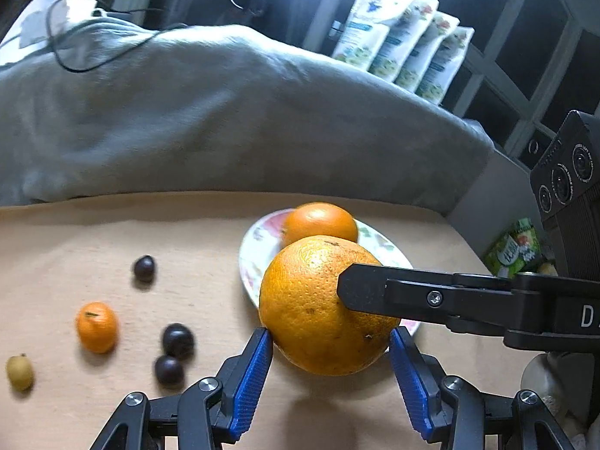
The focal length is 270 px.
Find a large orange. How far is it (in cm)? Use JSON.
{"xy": [325, 338], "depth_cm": 10.7}
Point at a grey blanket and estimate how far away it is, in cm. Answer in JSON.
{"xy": [229, 108], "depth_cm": 20.7}
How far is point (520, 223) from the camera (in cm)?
64.8
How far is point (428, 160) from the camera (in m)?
0.370
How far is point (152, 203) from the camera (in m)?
0.238
